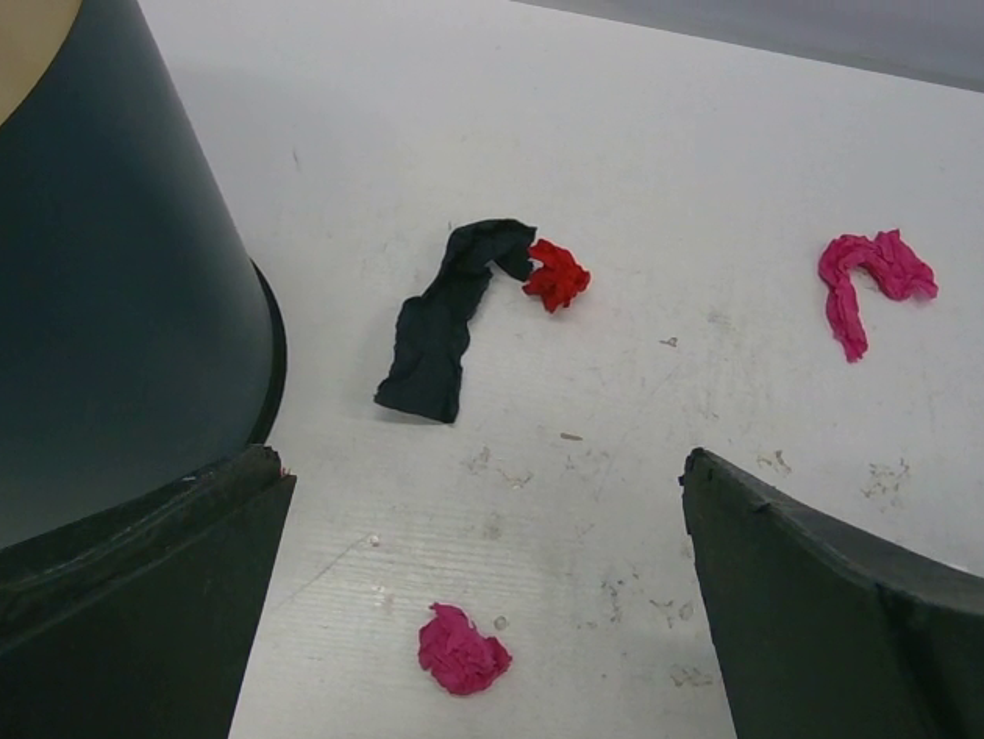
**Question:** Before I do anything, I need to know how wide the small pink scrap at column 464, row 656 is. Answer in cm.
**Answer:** It's about 2.9 centimeters across.

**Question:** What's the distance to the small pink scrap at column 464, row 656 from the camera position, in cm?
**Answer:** The depth is 31.9 centimeters.

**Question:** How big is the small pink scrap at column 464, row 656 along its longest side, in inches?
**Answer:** I'd guess 1.6 inches.

